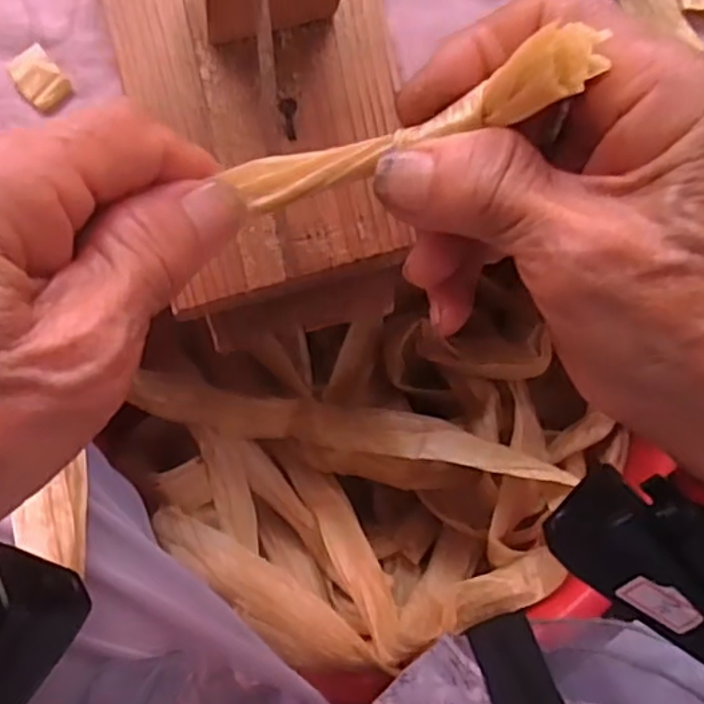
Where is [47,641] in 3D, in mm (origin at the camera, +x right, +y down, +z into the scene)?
(-86, 81, 200)

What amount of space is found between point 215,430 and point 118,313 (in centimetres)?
23.0

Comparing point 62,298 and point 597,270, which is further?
point 597,270

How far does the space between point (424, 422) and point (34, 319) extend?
262 mm

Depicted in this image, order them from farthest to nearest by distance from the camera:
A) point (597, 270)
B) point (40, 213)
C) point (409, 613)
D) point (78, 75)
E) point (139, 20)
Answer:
point (409, 613) > point (78, 75) > point (139, 20) > point (597, 270) > point (40, 213)

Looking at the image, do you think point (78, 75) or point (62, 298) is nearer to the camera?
point (62, 298)

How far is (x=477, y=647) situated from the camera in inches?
15.03

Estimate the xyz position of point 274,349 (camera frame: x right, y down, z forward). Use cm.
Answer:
(-4.2, 0.0, 40.6)

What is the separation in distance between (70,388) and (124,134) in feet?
0.182

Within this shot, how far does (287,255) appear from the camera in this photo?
0.244 m

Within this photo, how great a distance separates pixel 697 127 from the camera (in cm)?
17.1

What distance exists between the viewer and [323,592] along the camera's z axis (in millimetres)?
380

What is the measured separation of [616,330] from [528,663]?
243 mm

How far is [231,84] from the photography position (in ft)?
0.806

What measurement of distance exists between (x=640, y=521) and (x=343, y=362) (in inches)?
8.57

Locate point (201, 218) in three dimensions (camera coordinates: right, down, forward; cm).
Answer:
(-3.5, -3.0, 17.4)

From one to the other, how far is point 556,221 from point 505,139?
24 mm

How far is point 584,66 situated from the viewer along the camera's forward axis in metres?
0.166

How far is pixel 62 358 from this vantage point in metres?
0.140

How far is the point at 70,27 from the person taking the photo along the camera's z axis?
0.922 feet

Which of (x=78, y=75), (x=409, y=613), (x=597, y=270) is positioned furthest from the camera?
(x=409, y=613)

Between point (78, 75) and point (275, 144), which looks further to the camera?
point (78, 75)

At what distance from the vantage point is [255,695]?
297mm
